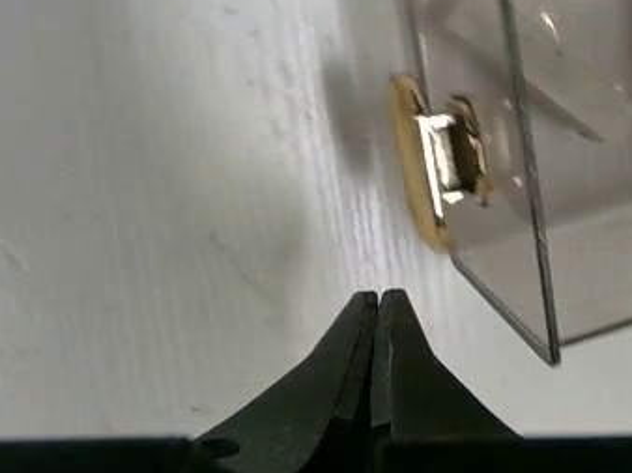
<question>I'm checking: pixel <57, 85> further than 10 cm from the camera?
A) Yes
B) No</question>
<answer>A) Yes</answer>
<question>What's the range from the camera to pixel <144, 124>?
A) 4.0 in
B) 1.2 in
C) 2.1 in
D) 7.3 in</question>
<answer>D) 7.3 in</answer>
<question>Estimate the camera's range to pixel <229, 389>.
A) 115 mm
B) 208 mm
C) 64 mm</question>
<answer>B) 208 mm</answer>
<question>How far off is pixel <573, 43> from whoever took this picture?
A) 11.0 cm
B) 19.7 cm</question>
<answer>B) 19.7 cm</answer>
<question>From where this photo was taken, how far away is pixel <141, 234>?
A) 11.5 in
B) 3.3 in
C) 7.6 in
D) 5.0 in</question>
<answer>C) 7.6 in</answer>
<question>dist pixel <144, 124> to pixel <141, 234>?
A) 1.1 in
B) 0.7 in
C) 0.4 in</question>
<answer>A) 1.1 in</answer>
